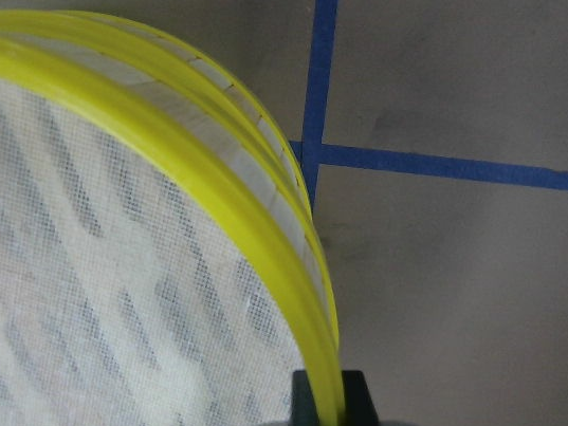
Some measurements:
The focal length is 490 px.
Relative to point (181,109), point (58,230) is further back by 4 centimeters.
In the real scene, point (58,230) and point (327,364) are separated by 10 centimeters, point to point.
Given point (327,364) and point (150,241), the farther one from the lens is point (150,241).
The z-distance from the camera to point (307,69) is 23 centimeters.
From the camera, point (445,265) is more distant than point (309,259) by 12 centimeters.
